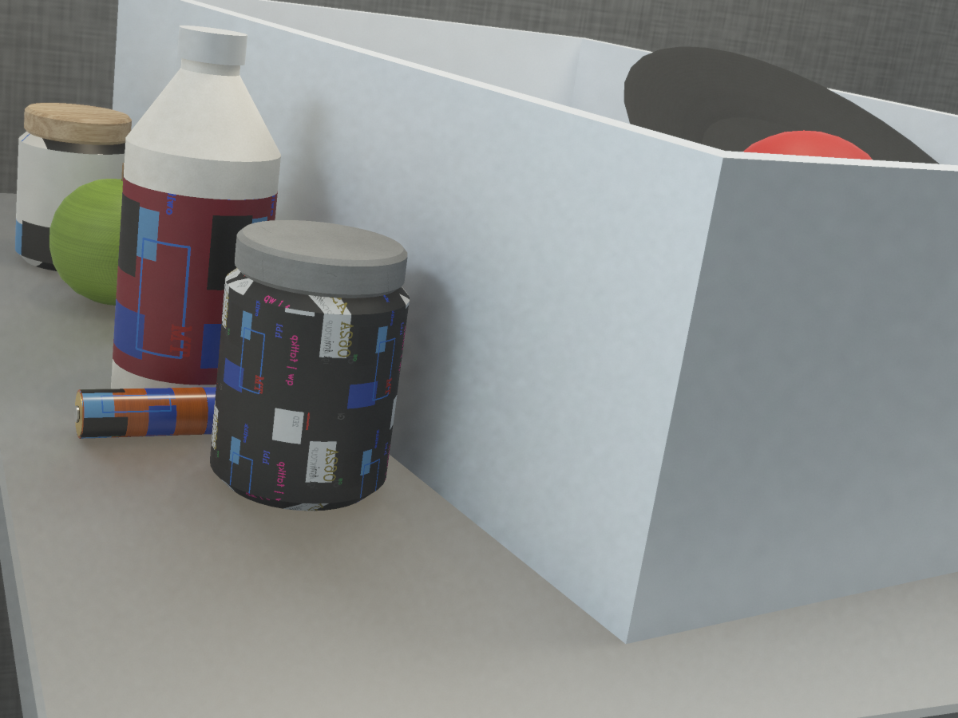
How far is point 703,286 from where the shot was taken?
1.320 feet

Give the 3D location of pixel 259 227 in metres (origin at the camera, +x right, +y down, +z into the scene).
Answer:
(-0.088, -0.052, 0.504)

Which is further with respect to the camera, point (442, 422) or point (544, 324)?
point (442, 422)

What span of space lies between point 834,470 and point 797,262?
3.60 inches

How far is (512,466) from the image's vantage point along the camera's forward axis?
1.612ft

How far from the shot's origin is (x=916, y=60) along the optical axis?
4.749 ft

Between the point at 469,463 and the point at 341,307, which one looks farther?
the point at 469,463

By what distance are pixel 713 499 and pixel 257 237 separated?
0.651ft

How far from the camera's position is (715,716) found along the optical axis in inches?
15.83

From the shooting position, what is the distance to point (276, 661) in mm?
396

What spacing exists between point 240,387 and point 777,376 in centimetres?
20.2

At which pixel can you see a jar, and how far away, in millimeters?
(309,364), 479 millimeters

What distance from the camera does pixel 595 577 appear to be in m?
0.451

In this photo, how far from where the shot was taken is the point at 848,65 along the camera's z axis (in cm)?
141.2

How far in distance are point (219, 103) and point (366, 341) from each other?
147mm

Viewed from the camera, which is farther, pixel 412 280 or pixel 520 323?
pixel 412 280

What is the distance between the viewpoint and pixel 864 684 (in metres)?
0.435

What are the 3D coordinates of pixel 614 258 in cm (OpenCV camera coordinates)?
(4.6, -3.5, 43.4)
